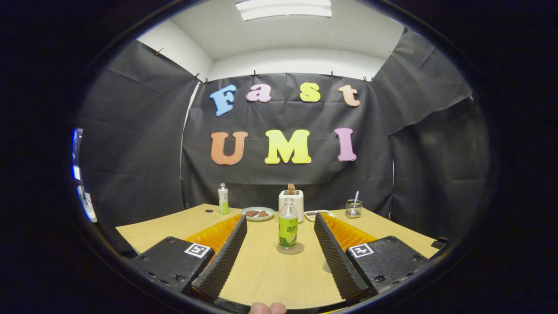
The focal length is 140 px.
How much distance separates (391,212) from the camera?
0.840 metres

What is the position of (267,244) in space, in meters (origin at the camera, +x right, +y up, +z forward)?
(-0.055, -0.333, 0.393)

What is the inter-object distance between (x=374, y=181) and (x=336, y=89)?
1003mm

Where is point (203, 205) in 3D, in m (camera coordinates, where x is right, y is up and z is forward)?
(-0.563, -0.373, 0.832)

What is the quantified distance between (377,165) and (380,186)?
207 millimetres

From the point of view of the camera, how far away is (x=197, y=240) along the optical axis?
0.075m

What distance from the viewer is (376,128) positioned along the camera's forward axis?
1.002 meters

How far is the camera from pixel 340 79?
1.122m

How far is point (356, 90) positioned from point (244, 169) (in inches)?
52.91

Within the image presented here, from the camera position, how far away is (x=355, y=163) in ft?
3.288

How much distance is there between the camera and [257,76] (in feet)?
3.722

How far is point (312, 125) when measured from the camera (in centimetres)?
106.0

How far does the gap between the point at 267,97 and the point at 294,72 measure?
1.540 ft

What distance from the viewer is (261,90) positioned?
110.9 centimetres
